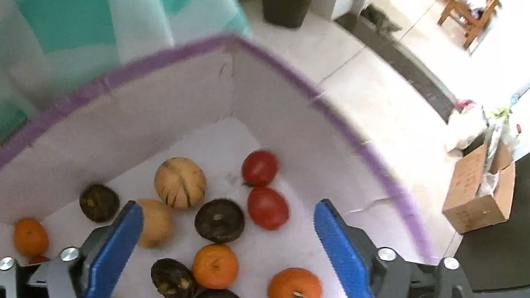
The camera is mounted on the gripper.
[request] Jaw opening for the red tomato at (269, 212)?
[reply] about 3.2 cm
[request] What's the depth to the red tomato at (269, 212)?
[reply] about 19.9 cm
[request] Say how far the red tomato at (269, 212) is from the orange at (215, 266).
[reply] about 6.3 cm
